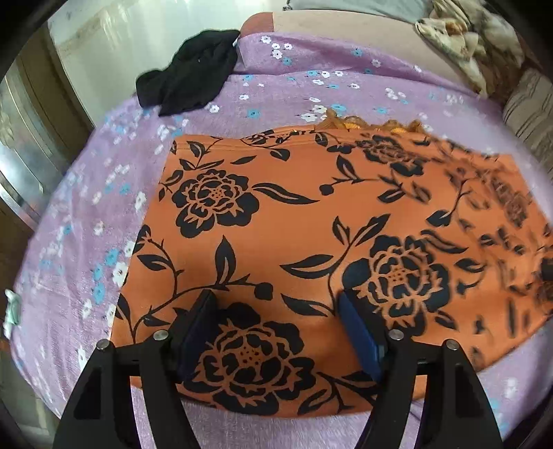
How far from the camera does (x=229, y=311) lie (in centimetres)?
11.7

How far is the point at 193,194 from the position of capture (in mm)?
169

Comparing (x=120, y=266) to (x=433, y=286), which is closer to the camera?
(x=433, y=286)

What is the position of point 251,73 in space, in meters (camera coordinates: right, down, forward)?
(-0.060, -0.404, 0.406)

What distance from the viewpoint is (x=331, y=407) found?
8.7 cm

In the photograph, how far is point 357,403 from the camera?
0.086m

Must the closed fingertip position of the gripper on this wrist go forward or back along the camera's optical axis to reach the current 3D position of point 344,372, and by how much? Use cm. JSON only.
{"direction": "back", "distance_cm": 3.6}

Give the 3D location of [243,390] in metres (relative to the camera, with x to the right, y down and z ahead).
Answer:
(-0.018, 0.084, 0.094)

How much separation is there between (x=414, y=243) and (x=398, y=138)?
15.2 cm

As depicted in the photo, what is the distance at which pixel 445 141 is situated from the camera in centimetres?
19.5

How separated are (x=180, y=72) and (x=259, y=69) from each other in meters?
0.192

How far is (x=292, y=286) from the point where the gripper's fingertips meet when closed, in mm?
16

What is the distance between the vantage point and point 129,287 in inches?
5.00

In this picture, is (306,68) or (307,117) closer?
(307,117)

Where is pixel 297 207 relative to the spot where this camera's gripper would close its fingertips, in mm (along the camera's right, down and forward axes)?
(16, -56, 20)

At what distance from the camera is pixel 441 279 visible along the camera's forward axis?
0.104 metres

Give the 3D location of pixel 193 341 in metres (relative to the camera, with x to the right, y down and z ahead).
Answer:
(-0.035, 0.044, 0.077)

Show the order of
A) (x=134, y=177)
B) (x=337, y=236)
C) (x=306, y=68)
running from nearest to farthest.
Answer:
(x=337, y=236) → (x=134, y=177) → (x=306, y=68)

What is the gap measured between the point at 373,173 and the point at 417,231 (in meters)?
0.062

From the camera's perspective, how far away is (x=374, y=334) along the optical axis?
72mm

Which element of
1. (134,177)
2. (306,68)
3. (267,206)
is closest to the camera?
(267,206)

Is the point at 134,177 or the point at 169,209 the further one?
the point at 134,177

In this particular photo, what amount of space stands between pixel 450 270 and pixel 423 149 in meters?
0.157

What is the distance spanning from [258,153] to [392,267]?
0.512 ft

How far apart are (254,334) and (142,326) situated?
79 mm

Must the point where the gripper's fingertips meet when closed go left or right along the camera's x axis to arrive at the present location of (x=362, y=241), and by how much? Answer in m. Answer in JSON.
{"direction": "right", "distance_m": 0.055}

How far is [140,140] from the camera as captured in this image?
32.1 centimetres
